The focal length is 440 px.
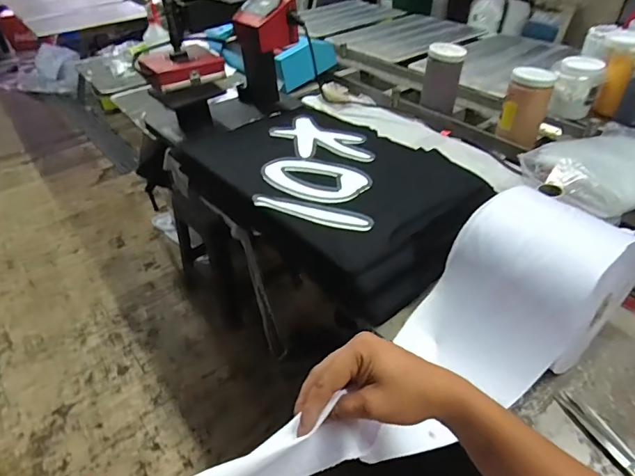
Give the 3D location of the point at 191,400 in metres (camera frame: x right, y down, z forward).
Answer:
(-0.409, 0.529, 1.445)

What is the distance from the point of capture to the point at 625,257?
19.67 inches

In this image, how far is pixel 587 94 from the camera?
1.080m

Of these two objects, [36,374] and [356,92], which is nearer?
[356,92]

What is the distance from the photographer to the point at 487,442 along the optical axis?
360 mm

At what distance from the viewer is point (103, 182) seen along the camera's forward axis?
2474 mm

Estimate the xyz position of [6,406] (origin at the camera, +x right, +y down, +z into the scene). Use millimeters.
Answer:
(-1030, 559, 1472)

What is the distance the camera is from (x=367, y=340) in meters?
0.375

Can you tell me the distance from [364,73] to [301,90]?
416mm

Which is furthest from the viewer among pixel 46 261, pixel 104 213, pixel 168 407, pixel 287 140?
pixel 104 213

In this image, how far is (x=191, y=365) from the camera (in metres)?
1.547

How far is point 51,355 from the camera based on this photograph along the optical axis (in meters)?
1.618

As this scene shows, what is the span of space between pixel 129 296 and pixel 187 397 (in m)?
0.562

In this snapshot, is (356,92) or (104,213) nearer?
(356,92)

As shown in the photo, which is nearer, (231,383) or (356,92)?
(356,92)

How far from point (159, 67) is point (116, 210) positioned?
55.41 inches

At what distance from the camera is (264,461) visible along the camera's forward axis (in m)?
0.350

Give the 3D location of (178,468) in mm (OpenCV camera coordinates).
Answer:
(-399, 664, 1278)

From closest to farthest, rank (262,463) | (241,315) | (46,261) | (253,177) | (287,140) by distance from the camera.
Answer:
(262,463) < (253,177) < (287,140) < (241,315) < (46,261)

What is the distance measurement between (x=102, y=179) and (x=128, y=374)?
138.9cm

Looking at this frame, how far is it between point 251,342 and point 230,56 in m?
0.991

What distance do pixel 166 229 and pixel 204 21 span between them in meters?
1.251

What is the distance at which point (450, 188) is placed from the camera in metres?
0.812
